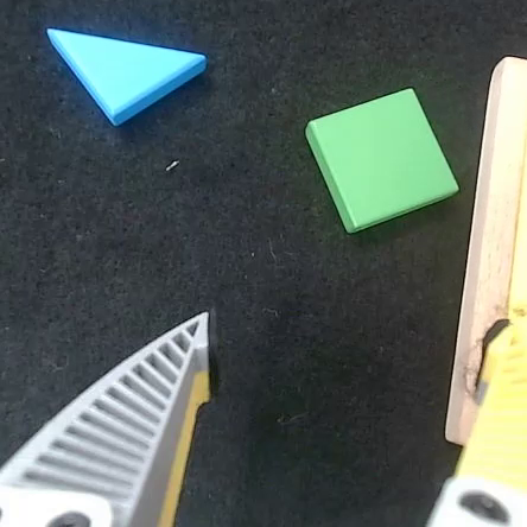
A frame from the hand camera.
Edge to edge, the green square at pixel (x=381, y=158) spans 0.036 metres.
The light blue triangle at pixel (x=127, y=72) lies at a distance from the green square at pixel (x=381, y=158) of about 0.079 metres.
